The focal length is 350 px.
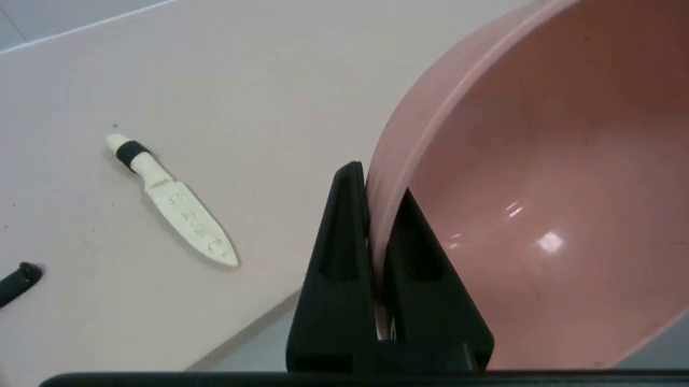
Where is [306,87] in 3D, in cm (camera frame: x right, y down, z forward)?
(-4.2, -13.4, 42.5)

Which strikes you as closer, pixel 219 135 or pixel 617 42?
pixel 617 42

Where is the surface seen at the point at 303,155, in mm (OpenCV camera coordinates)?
(-36, -40, 328)

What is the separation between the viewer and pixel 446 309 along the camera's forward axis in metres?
0.07

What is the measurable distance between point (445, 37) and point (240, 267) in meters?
0.43

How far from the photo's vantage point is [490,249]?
0.16 metres

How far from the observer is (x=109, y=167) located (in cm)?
35.0

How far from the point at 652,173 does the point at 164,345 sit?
26.2cm

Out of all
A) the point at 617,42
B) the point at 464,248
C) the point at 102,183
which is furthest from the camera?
the point at 102,183

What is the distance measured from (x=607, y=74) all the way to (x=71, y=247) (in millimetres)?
355

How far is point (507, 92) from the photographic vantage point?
13.6 centimetres

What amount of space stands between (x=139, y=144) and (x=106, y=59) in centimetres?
27.6

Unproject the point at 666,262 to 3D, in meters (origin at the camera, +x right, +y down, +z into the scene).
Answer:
(0.132, 0.026, 0.139)

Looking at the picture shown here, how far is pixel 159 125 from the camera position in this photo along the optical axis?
1.303 feet

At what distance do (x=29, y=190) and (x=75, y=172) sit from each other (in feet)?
0.14

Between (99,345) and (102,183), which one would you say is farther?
(102,183)

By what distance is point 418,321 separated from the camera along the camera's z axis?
0.07 metres

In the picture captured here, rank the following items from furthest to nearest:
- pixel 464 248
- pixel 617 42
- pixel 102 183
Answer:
pixel 102 183, pixel 464 248, pixel 617 42

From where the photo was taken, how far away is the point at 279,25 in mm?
579

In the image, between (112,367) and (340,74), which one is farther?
(340,74)

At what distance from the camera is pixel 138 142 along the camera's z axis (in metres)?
0.35

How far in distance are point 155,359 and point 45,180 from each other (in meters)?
0.26

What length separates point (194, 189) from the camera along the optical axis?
0.31 metres
